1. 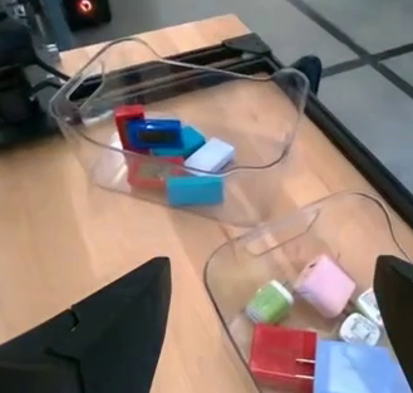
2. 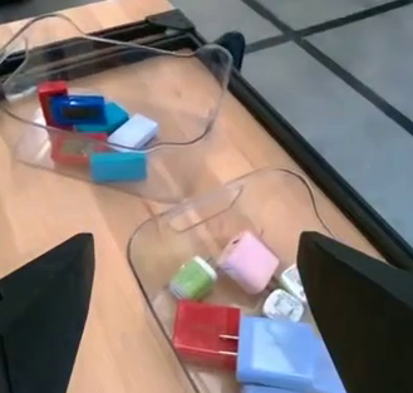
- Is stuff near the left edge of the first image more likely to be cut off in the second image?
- Yes.
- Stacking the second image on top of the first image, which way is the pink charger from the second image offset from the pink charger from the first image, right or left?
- Left.
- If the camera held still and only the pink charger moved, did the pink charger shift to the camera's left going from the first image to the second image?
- Yes.
